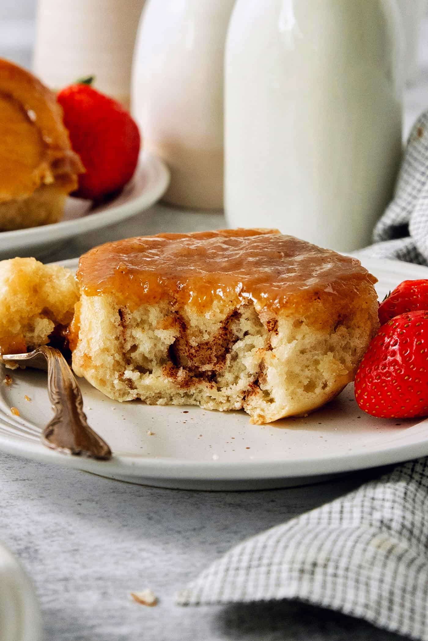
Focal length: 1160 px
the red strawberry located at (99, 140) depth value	432mm
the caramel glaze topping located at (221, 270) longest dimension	76mm
